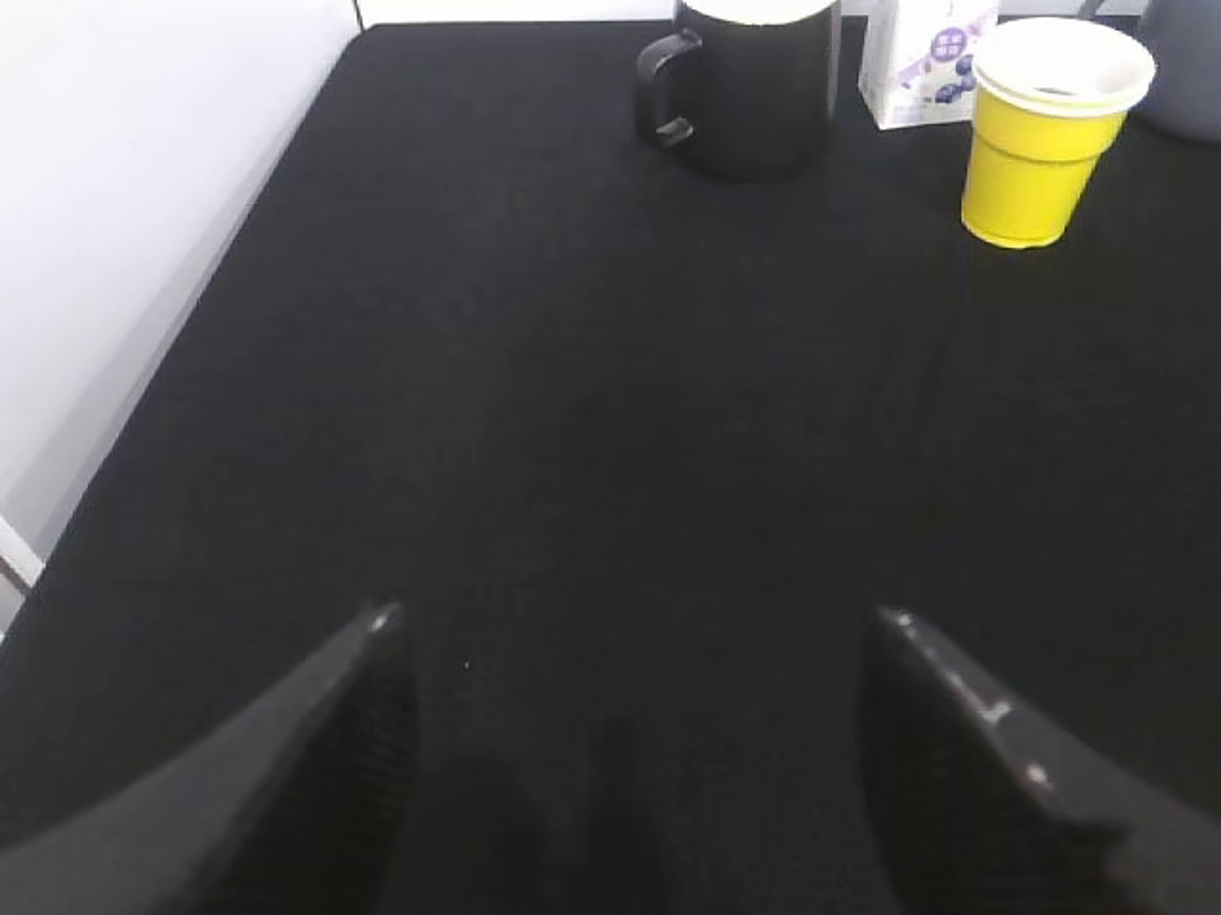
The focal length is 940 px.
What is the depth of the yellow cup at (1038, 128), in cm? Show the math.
Real size ~ 5.9 cm
Edges: (980, 93), (1096, 162)
Size in the image = sqrt((1096 - 980)**2 + (162 - 93)**2) = 135 px
Distance = focal length * real size / size in the image = 940 * 5.9 / 135 = 41.1 cm
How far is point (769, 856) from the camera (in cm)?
26.4
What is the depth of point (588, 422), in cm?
38.0
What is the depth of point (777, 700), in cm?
29.5
